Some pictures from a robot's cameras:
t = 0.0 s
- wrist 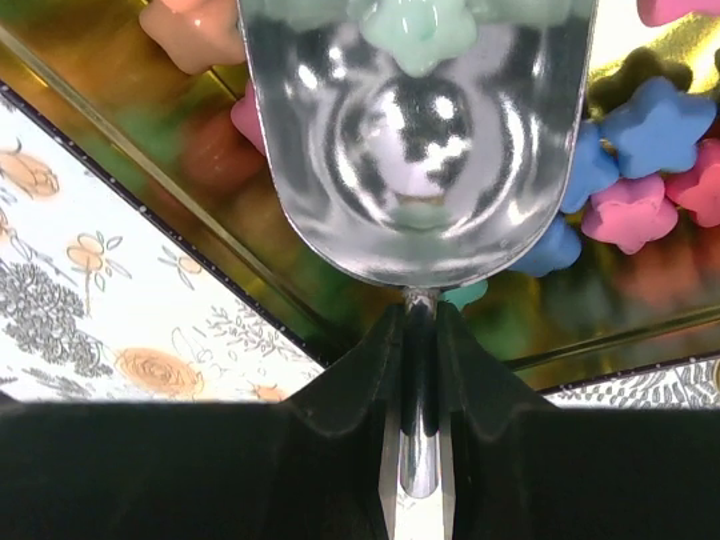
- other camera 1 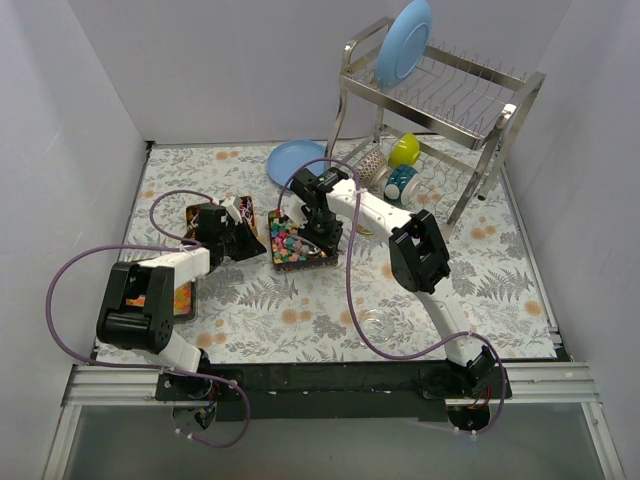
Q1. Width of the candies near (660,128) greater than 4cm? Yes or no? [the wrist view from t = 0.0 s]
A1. No.

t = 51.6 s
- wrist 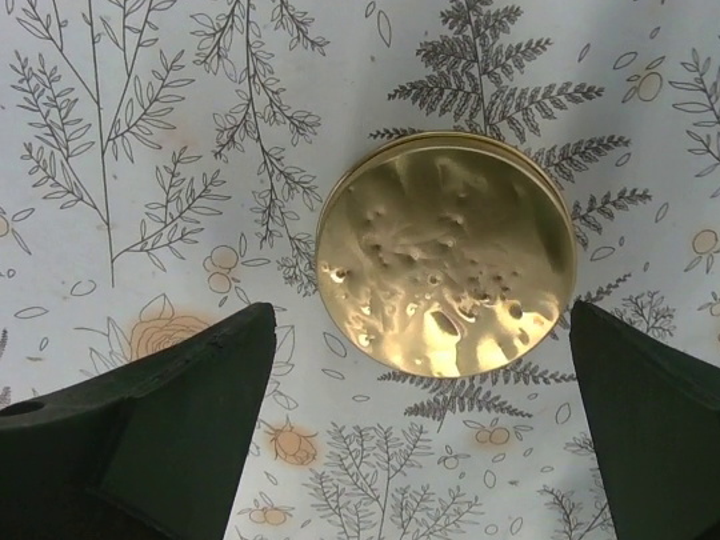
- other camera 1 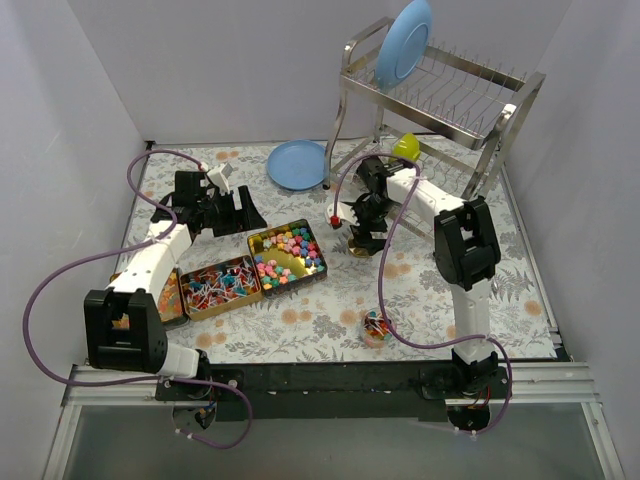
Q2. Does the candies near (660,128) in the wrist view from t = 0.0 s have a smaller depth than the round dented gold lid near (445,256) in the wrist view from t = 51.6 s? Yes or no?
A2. Yes.

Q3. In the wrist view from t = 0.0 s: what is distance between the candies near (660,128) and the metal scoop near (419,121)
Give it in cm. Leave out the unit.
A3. 5

